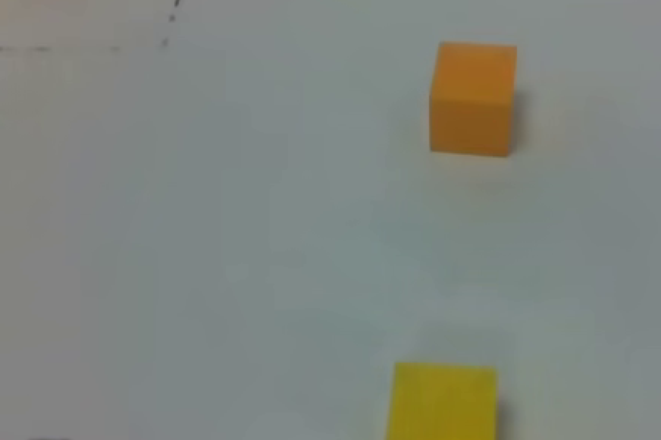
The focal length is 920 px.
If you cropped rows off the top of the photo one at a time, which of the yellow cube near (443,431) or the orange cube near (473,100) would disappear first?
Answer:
the orange cube
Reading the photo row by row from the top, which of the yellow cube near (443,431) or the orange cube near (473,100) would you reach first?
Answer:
the orange cube
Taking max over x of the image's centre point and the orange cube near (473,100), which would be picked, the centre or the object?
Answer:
the object
